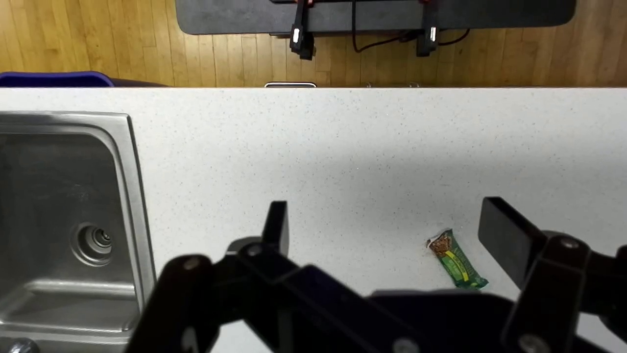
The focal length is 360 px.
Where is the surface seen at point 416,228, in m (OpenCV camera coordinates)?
(0.177, 0.100, 0.634)

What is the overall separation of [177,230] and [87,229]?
34.4 centimetres

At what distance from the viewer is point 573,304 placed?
0.262ft

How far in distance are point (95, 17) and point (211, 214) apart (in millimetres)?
1225

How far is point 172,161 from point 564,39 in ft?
4.630

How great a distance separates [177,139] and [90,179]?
0.325m

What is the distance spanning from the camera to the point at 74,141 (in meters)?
0.762

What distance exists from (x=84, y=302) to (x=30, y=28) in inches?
48.91

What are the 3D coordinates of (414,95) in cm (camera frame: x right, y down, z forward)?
(15.6, -12.3, 57.1)

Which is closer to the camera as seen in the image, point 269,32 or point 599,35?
point 269,32

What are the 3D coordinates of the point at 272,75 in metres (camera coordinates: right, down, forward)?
(-0.178, -0.385, 1.423)

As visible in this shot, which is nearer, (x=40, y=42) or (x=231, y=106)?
(x=231, y=106)

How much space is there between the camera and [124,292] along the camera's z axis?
84.3 centimetres

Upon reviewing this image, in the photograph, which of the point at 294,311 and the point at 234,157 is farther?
the point at 234,157

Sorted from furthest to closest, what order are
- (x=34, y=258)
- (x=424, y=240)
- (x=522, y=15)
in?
(x=34, y=258)
(x=424, y=240)
(x=522, y=15)

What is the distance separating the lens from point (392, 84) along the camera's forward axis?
1392mm

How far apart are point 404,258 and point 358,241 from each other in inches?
3.56

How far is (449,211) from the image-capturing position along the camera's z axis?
620mm

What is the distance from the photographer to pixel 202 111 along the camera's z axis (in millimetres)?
609

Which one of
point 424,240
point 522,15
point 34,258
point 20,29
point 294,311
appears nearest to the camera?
point 294,311

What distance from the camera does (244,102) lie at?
1.960 feet

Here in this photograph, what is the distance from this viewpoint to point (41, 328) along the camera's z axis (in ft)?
2.532

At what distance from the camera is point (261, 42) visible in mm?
1392
